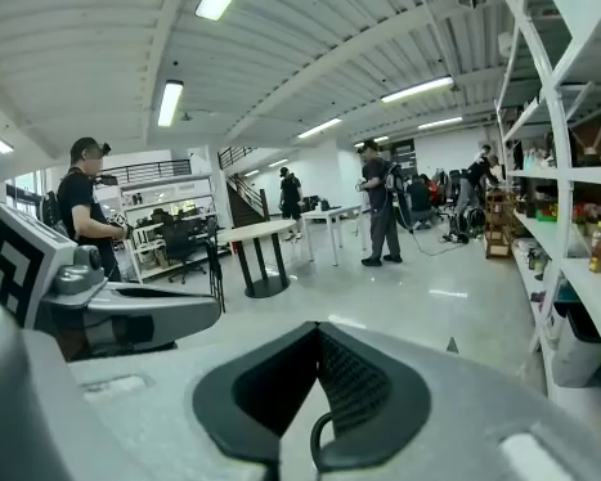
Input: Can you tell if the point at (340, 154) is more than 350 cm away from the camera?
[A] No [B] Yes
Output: B
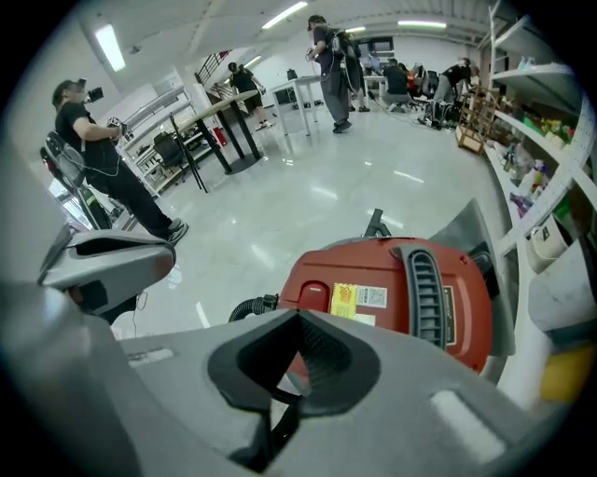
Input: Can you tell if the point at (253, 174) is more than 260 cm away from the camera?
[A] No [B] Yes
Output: A
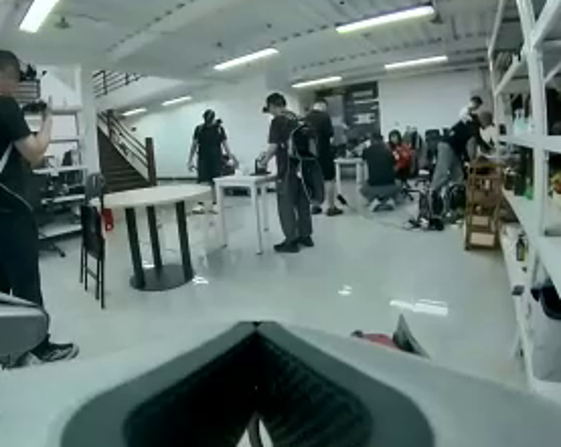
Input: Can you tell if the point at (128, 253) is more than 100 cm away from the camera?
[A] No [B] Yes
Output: B
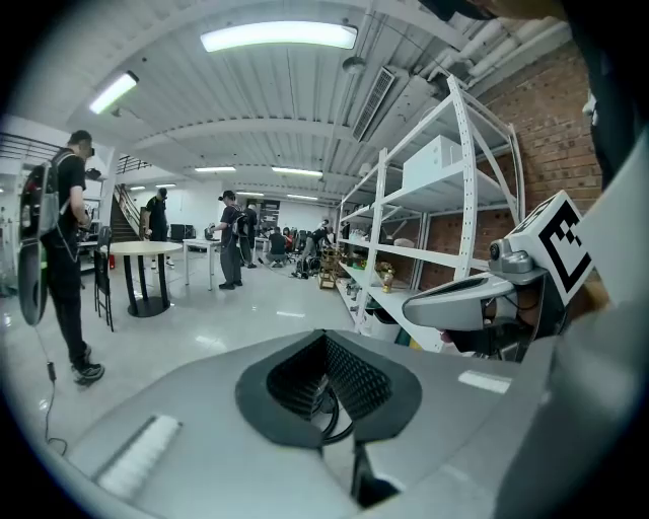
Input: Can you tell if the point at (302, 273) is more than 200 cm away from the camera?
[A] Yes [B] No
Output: A
